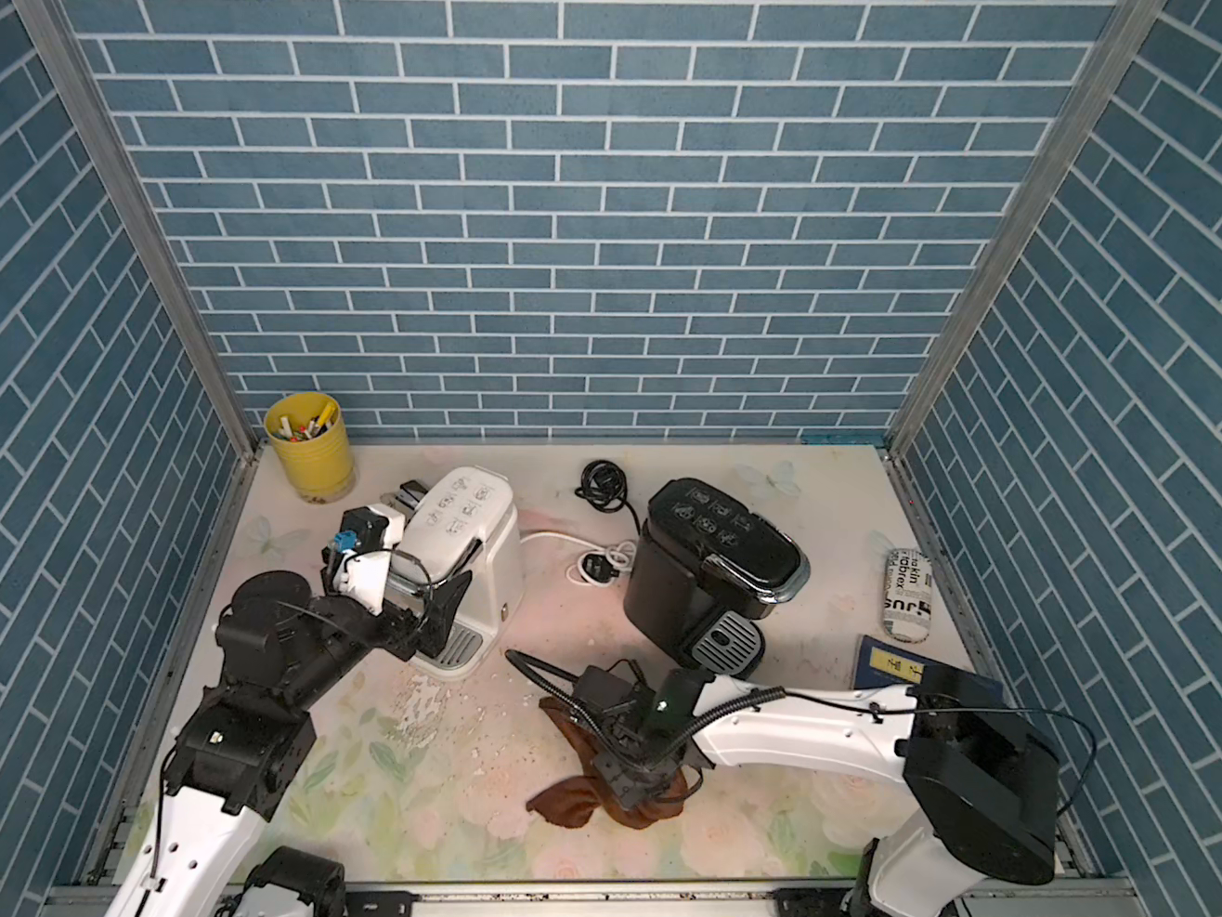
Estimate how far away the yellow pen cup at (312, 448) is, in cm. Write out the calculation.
Endpoints: (297, 392), (327, 504)
Real span ≈ 18.4 cm
Span in pixels = √((327 - 297)² + (504 - 392)²) = 116 px
Focal length ≈ 680 px
Depth = focal length · real span / span in pixels = 680 · 18.4 / 116 = 107.9 cm
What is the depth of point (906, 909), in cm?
62.7
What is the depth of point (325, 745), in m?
0.885
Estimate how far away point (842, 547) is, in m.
1.092
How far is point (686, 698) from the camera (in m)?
0.611
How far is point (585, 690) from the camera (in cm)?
67.3
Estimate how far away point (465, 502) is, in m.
0.837
